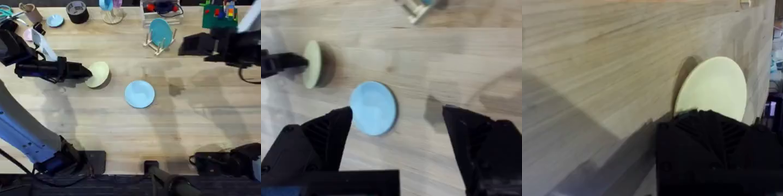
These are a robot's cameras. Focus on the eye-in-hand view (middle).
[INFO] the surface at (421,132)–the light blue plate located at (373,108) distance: 4.5 inches.
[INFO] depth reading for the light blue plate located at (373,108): 16.7 inches.
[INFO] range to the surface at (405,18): 15.3 inches.
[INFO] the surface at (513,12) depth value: 12.0 inches.
